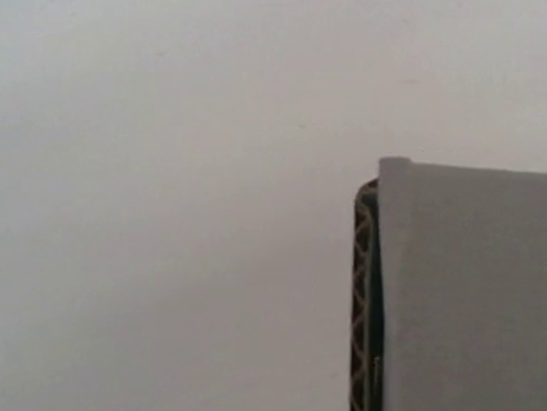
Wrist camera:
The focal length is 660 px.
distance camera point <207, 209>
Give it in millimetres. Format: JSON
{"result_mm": 177}
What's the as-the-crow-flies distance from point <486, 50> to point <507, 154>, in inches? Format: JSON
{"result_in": 1.5}
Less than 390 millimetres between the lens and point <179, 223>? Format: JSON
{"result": true}
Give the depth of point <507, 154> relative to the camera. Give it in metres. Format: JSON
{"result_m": 0.175}
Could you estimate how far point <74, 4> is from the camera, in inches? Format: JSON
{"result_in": 8.9}
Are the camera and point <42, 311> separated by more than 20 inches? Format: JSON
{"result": false}
